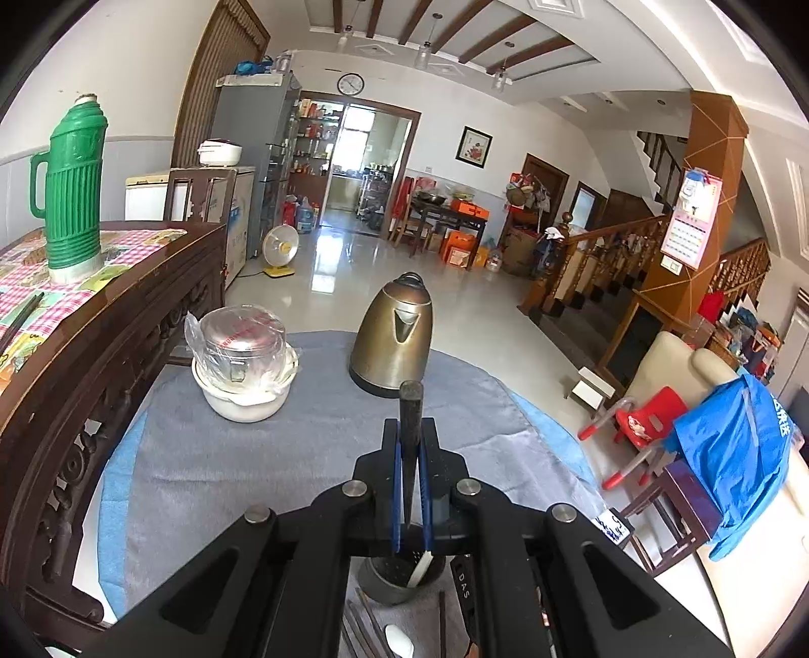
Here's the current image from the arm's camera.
how far is the kettle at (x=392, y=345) from the camera along each axis (x right, y down, z forward)? give three numbers in centimeters. Answer: (-2.1, -0.2, 55.4)
